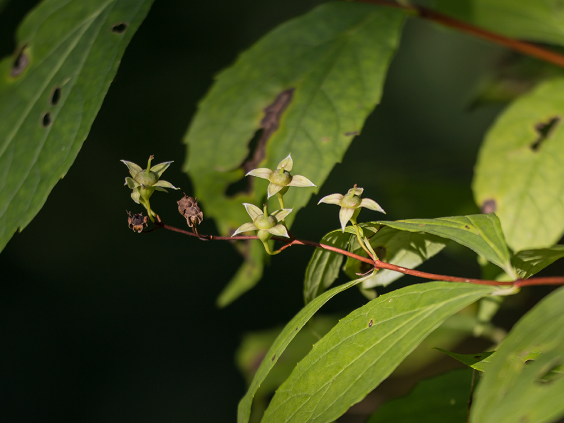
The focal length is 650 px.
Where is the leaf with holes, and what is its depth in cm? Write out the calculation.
Position in the image: (465, 234)
Endpoints: (376, 222), (507, 248)
Apparent span = √((507 − 376)² + (248 − 222)²) = 134 px
Physical span ≈ 2.8 cm
Distance = focal length × physical span / apparent span = 650 × 2.8 / 134 = 13.6 cm
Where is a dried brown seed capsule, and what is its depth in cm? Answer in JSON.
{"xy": [191, 210], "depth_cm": 14.4}
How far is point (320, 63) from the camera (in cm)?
19.0
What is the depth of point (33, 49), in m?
0.179
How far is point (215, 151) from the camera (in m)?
0.190
